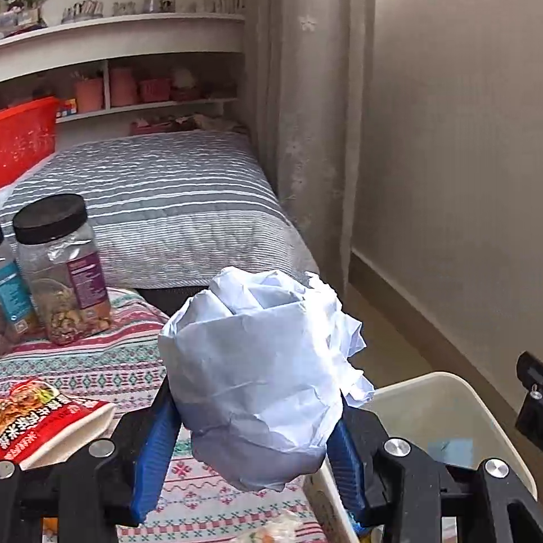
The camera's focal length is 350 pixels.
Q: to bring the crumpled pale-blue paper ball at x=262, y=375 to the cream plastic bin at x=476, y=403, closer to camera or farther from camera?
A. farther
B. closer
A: A
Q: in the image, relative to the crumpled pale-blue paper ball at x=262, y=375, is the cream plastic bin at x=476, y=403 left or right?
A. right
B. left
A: A
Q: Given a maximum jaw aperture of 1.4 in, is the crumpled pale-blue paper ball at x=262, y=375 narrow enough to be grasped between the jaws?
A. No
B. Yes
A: A
